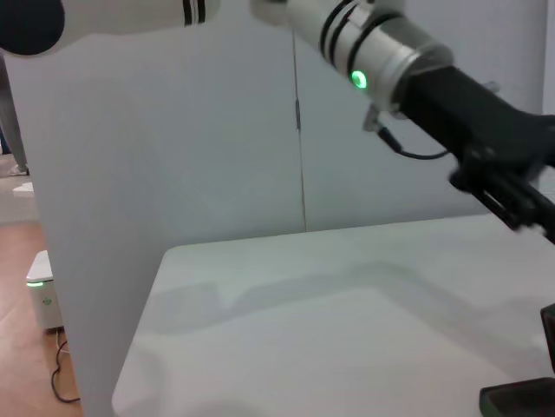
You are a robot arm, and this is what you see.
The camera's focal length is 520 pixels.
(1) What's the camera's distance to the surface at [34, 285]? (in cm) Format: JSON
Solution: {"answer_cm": 185.3}
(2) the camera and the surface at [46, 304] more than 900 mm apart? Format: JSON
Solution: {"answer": true}
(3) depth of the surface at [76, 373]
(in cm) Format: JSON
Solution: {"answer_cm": 85.0}
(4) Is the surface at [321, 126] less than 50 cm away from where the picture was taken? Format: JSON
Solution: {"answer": false}
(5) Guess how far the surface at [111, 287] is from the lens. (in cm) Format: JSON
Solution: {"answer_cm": 82.2}
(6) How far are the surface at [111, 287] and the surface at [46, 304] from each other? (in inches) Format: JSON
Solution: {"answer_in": 47.8}
